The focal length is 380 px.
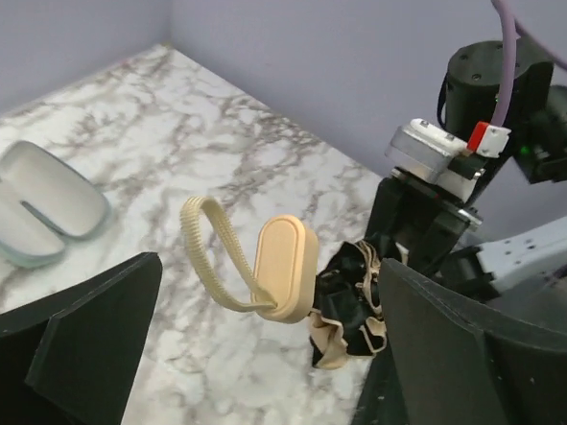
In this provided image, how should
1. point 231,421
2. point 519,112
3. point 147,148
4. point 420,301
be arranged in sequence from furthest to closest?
point 147,148 > point 231,421 > point 519,112 > point 420,301

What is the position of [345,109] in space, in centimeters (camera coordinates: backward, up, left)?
(-83.3, 22.6, -13.7)

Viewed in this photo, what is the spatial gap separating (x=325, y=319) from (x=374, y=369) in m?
0.36

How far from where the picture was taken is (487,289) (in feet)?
1.75

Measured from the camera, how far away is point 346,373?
536mm

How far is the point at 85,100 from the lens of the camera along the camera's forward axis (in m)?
0.70

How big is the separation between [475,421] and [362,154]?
840mm

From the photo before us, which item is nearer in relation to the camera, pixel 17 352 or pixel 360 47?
pixel 17 352

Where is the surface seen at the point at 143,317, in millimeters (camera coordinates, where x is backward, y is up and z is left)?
(-131, -37, 49)

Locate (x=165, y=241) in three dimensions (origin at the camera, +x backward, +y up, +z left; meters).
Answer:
(-0.571, -0.044, 0.180)

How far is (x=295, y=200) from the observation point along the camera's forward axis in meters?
0.72

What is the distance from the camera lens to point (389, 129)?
81.8cm

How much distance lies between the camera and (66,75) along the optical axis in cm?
69.8

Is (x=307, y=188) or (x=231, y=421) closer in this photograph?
(x=231, y=421)

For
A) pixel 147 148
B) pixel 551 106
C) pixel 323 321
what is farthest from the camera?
pixel 147 148

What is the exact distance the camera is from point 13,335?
7.0 cm

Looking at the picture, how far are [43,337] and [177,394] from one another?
1.392 feet

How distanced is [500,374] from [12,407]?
89 mm

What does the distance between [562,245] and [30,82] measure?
85.5 centimetres

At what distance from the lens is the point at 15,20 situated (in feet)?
1.84

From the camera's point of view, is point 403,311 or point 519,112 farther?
point 519,112

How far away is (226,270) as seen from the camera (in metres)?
0.57

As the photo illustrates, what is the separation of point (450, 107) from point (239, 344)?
1.274ft
